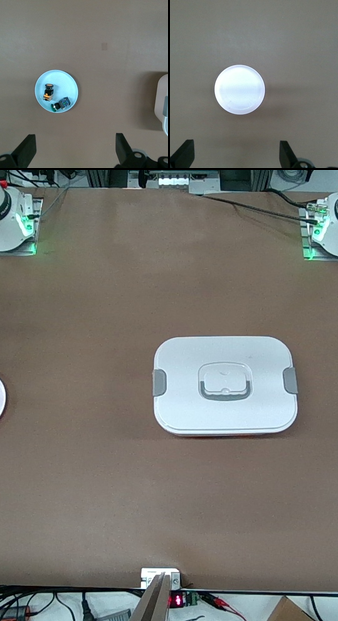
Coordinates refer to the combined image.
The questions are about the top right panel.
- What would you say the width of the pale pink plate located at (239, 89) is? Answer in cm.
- 18.4 centimeters
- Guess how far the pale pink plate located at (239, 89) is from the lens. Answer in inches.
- 21.4 inches
